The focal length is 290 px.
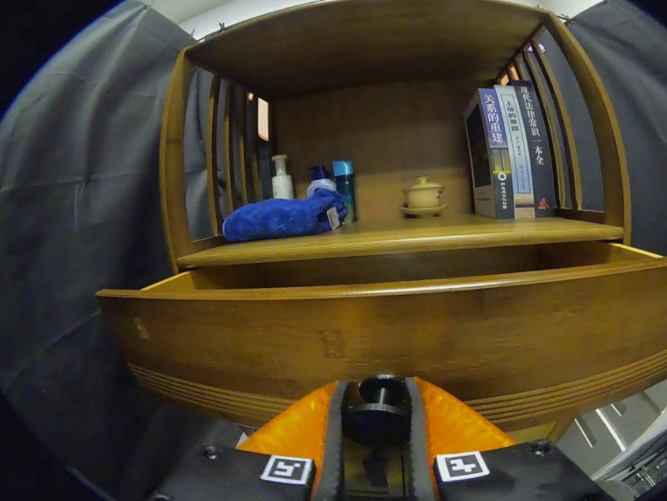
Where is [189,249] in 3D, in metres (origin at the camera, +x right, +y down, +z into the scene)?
(-0.206, -0.005, 0.372)

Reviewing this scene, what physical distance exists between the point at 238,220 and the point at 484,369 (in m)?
0.41

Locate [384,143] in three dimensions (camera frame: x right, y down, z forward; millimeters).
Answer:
(102, -268, 575)

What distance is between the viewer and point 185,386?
0.18 metres

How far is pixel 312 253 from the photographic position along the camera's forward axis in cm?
27.7

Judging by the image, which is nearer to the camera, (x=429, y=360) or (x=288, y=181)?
(x=429, y=360)

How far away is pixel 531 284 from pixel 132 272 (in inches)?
38.05

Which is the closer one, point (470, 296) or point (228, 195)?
point (470, 296)

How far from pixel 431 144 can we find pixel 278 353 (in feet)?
1.86

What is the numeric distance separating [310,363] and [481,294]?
103 mm

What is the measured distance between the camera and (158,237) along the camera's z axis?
866mm

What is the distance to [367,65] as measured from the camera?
0.47 metres

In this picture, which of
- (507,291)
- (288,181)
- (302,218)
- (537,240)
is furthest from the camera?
(288,181)

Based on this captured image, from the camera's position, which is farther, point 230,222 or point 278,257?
point 230,222

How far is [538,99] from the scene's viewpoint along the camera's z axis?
12.33 inches

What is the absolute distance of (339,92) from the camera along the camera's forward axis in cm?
58.1

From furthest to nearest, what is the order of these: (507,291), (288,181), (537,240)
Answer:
(288,181)
(537,240)
(507,291)

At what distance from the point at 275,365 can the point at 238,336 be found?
0.03m

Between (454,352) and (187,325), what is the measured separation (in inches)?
6.57

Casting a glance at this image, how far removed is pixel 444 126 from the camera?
535mm

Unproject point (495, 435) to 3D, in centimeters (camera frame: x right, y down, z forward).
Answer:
(5.4, 7.5, 6.8)

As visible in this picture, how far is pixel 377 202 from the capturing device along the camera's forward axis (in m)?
0.60

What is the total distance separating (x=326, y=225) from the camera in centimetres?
43.4
